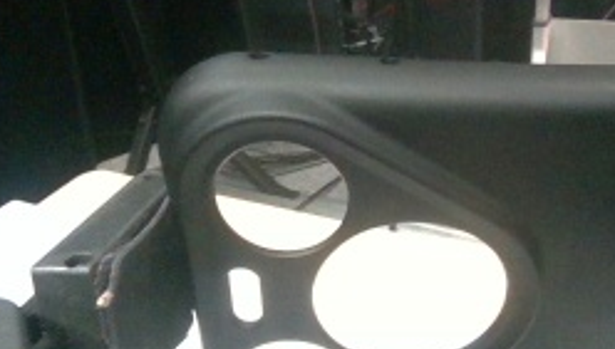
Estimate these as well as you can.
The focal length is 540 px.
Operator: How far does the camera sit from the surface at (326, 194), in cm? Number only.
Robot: 165.9
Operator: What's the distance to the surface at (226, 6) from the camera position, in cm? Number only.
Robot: 154.8
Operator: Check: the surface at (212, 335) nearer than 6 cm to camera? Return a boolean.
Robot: false
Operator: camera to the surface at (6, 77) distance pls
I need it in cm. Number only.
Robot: 128.1
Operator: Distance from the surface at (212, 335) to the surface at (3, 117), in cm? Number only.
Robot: 138.6
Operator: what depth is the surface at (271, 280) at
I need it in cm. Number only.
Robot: 8.6
